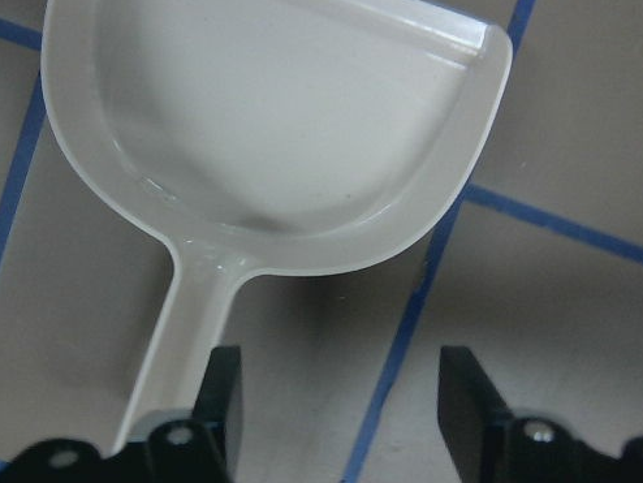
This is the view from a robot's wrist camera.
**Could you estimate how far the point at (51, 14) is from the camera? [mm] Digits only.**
282

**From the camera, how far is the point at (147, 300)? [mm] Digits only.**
333

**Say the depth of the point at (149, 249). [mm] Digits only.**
329

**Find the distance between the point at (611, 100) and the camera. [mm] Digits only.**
352

